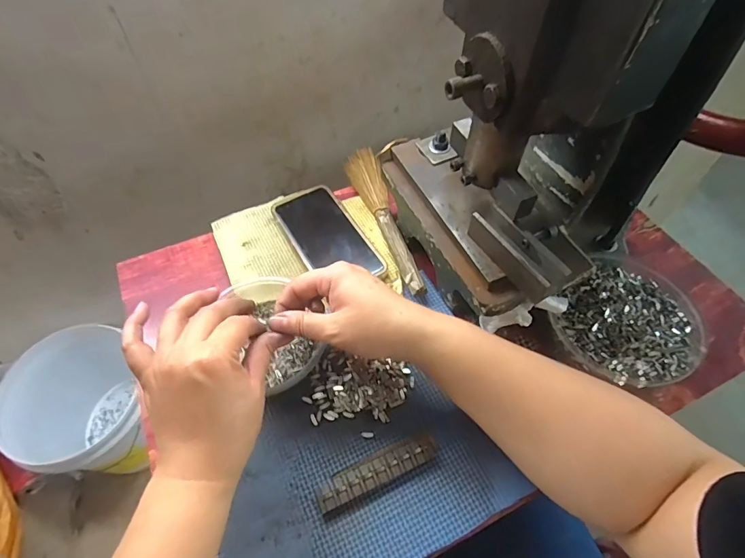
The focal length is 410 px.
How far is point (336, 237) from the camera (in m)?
0.465
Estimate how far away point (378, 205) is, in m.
0.474
